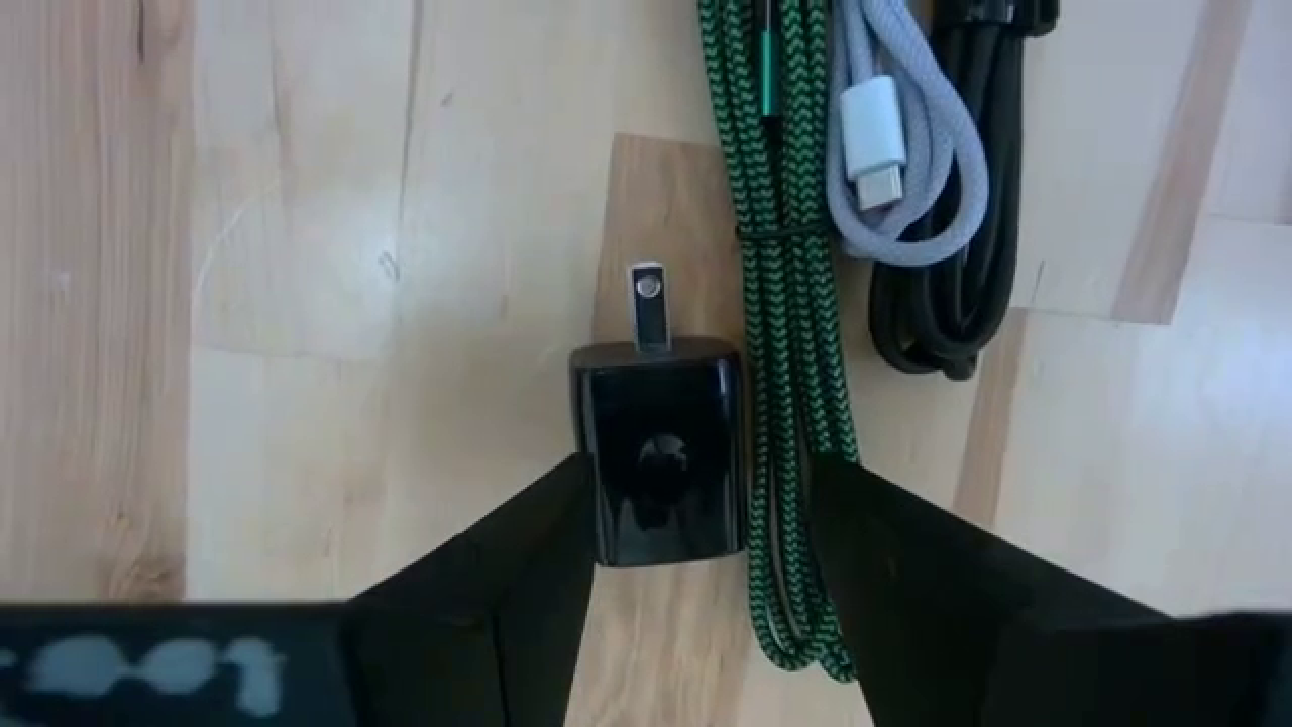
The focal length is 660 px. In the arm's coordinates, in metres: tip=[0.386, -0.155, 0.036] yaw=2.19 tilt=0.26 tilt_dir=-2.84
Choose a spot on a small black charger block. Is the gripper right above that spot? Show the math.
Small black charger block: at (657, 463)
Going straight down, the gripper lands at: (703, 472)
Gap right in the image ≈ -0.009 m
Gap up in the image ≈ 0.001 m
Image right, in the arm's axes = (cos(yaw), sin(yaw)) = (cos(2.19), sin(2.19)) = (-0.580, 0.814)
Image up, in the arm's axes = (-sin(yaw), cos(yaw)) = (-0.814, -0.580)
Move = gap right · image right + gap up · image up = -0.009 · (-0.580, 0.814) + 0.001 · (-0.814, -0.580) = (0.004, -0.008) m
Goal = tip + move = (0.386, -0.155) + (0.004, -0.008) = (0.390, -0.163) m
Length of the move = √(0.004² + (-0.008)²) = 0.009 m
Lined up (within 0.02 m)? 0.009 < 0.02, so yes
